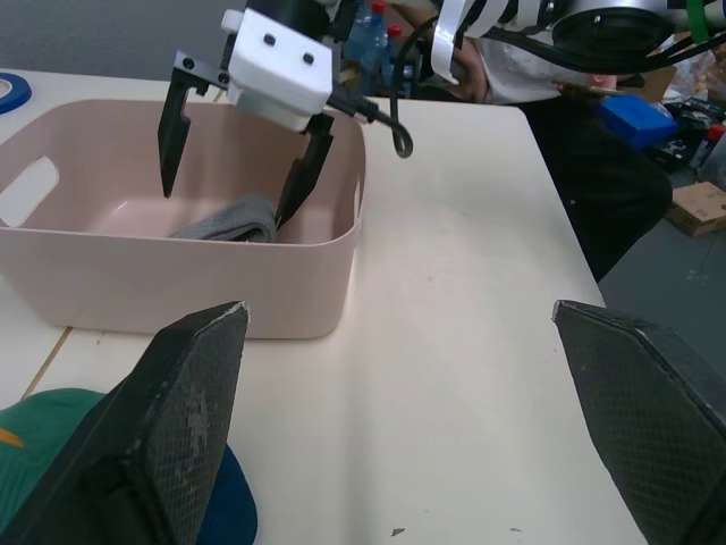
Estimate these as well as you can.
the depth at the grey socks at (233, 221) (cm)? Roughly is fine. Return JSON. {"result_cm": 32}
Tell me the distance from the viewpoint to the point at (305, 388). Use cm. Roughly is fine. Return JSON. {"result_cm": 29}
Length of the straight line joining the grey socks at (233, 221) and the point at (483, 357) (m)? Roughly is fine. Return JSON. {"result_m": 0.20}
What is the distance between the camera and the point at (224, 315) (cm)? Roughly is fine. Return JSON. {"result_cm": 8}
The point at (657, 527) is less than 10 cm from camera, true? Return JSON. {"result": true}
